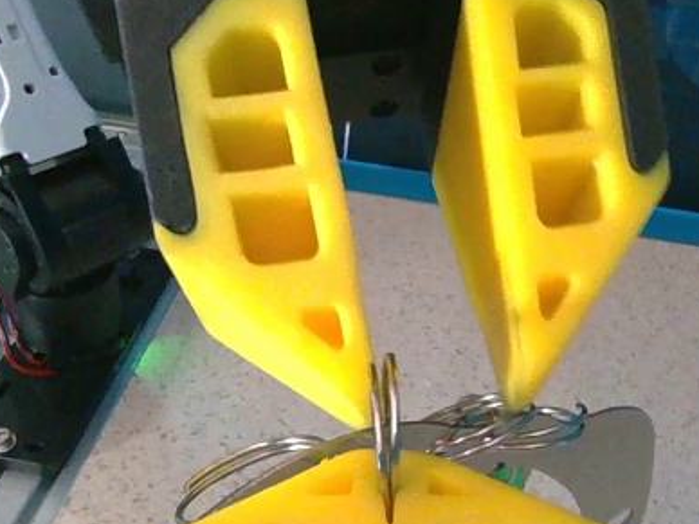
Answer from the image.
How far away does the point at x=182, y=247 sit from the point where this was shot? about 9.5 cm
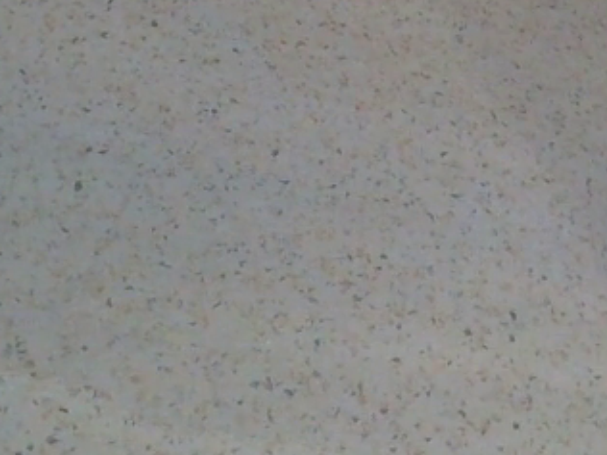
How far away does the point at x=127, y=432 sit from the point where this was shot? about 29.2 cm
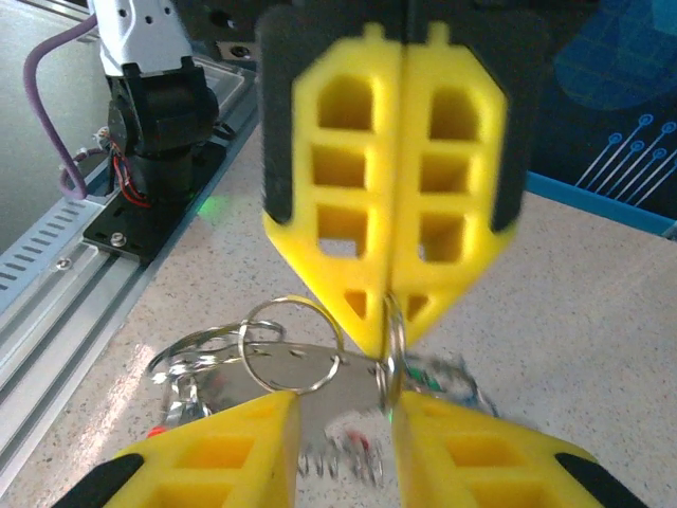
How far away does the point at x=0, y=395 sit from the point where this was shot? about 30.1 cm
